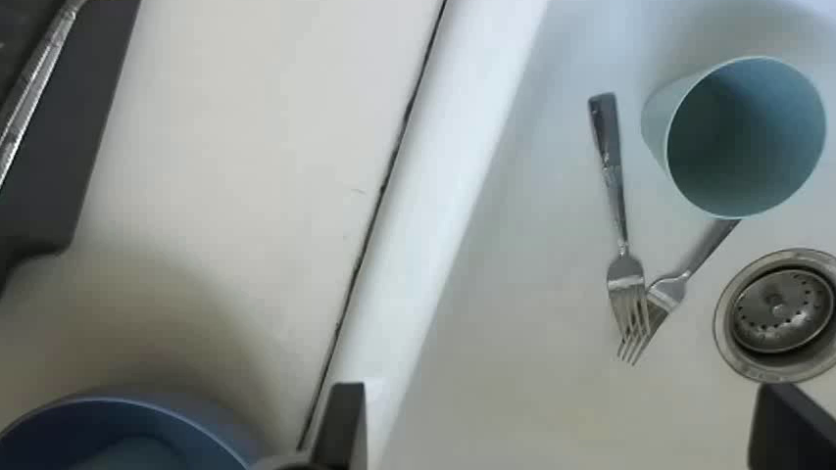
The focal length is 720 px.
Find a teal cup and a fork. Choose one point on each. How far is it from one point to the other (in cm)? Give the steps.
Teal cup: pixel (732, 122), depth ≈ 52.4 cm
Fork: pixel (623, 279), depth ≈ 56.3 cm
Offset in the image plane ≈ 13.1 cm
Depth offset = 56.3 - 52.4 = 3.9 cm
Distance = sqrt(offset in the image plane^2 + depth offset^2) = sqrt(13.1^2 + 3.9^2) = 13.7 cm
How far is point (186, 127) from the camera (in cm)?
36.8
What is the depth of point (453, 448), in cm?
60.8
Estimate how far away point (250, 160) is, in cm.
37.1
